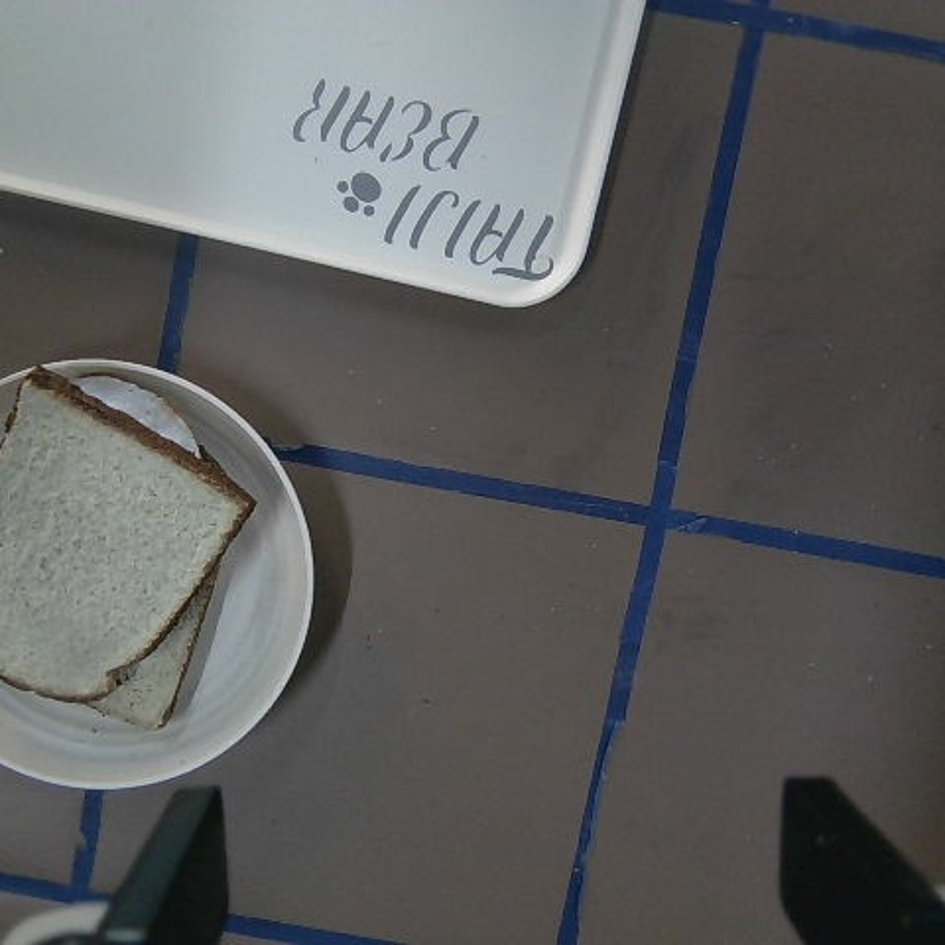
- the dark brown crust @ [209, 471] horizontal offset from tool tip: left: 11 centimeters
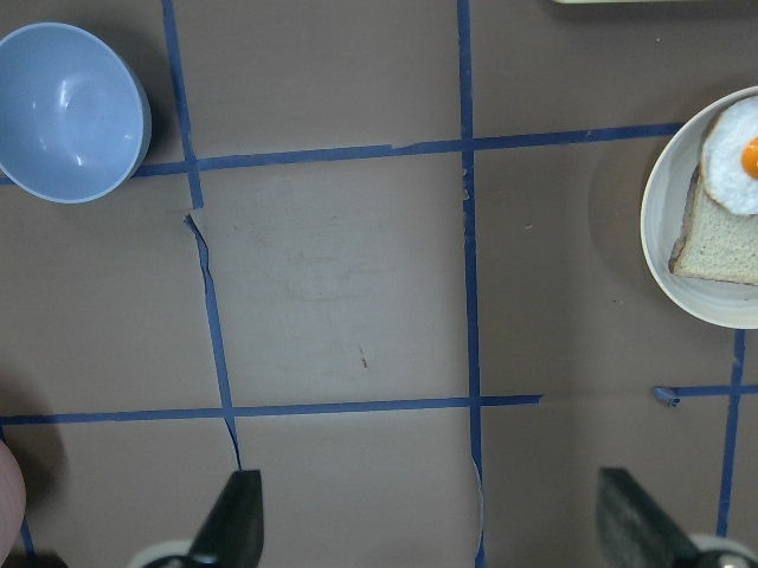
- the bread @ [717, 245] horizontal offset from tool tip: right: 26 centimeters
